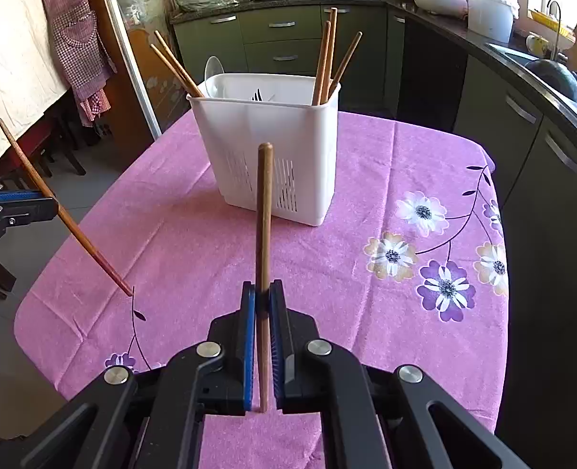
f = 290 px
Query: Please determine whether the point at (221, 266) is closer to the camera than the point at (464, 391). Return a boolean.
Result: False
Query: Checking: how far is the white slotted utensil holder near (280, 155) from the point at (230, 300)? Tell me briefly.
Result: Somewhere around 15.3 cm.
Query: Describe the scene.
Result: A black gripper holds a thin wooden stick upright over a table with a purple floral cloth, in a kitchen with dark green cabinets. A white container with more wooden sticks stands on the table. Another stick, at the left, is held by a second gripper that is partly in view.
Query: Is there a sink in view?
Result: Yes, part of a sink is visible at the upper right.
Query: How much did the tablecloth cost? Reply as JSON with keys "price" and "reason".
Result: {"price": null, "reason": "The photo can't show what the tablecloth cost."}
